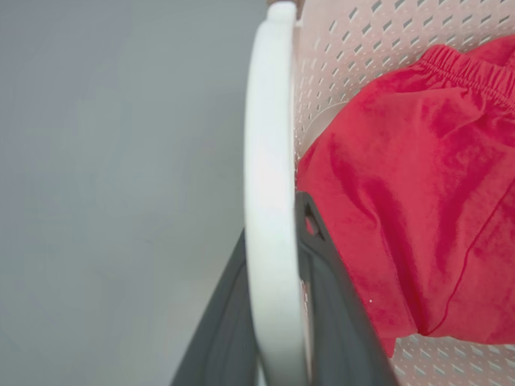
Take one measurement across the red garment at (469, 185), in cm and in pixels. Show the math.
Actual size ≈ 15.9 cm
Edges: (459, 53), (482, 342)
Size in pixels = √((482 - 459)² + (342 - 53)²) = 290 px
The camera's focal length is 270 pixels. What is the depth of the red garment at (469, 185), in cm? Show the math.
Depth = focal length · actual size / size in pixels = 270 · 15.9 / 290 = 14.8 cm
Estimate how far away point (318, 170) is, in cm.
16.1
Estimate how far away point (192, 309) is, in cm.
19.8
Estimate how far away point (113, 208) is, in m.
0.20
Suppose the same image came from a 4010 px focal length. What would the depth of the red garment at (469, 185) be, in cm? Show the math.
Depth = focal length · actual size / size in pixels = 4010 · 15.9 / 290 = 219.9 cm
